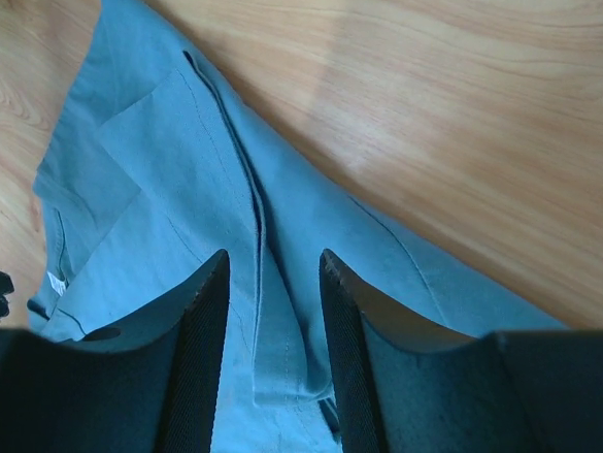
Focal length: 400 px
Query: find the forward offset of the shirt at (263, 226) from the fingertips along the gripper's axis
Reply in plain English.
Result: 3.1 centimeters more.
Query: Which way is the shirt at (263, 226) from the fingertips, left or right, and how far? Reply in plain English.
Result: Approximately 0.6 centimeters left.
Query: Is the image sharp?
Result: The image is somewhat soft, but the main shapes and stitching are still visible.
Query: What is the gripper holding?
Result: Nothing; its jaws are open
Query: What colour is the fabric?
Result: Blue, slightly teal
